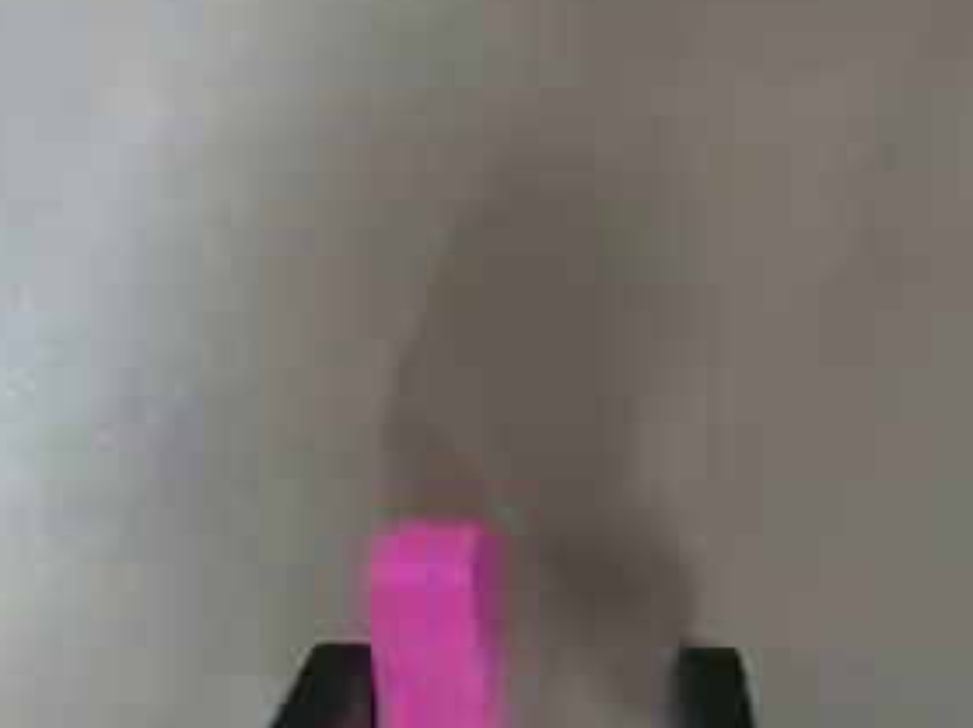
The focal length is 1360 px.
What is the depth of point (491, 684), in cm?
15.2
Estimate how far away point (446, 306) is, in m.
0.157
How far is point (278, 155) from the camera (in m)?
0.155
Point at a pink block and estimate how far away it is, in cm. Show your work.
Pixel: (435, 656)
Edges: (381, 687), (500, 680)
Size in pixels = sqrt((500 - 381)^2 + (687 - 680)^2) = 119 px
Actual size ≈ 1.3 cm
Distance = focal length * actual size / size in pixels = 1360 * 1.3 / 119 = 14.9 cm
